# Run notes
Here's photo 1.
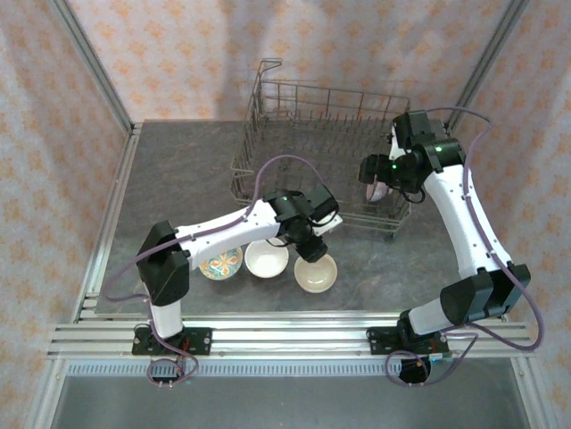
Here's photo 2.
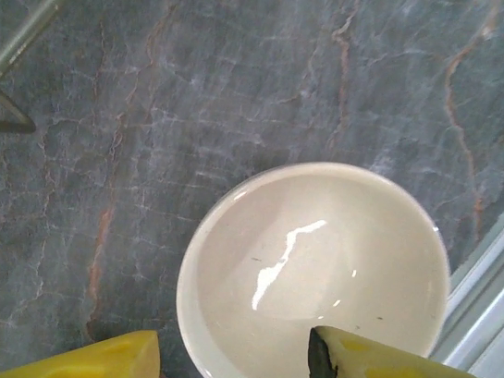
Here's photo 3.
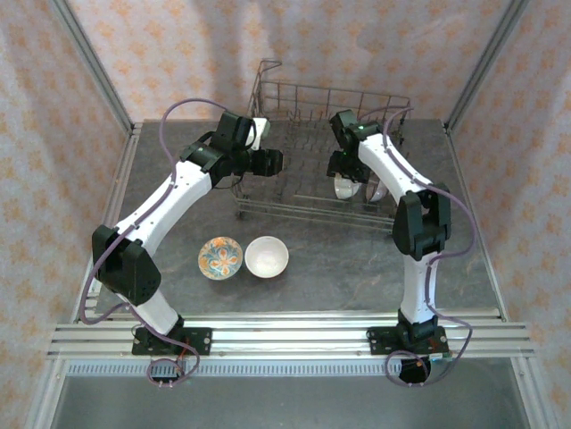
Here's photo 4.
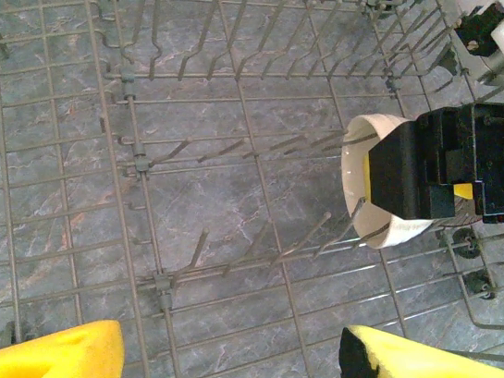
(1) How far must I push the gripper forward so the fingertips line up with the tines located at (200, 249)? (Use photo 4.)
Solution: About 21.5cm
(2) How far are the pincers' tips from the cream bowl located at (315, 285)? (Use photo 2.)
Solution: About 11.3cm
